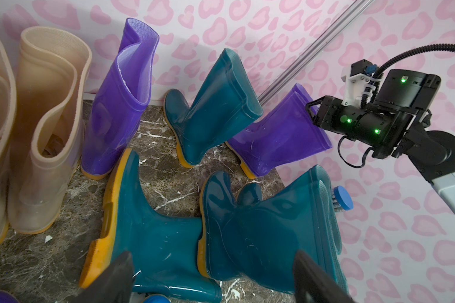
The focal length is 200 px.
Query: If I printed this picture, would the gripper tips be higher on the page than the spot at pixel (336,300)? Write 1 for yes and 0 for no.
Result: 1
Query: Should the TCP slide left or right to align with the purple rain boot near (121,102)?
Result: left
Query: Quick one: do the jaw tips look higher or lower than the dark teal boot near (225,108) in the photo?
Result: lower
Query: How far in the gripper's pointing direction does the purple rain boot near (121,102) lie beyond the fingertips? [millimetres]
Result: 168 millimetres
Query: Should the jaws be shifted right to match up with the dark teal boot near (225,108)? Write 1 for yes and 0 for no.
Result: 1
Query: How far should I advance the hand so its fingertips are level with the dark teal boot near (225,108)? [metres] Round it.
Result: 0.34 metres
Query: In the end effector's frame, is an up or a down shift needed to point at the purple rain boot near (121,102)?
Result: up
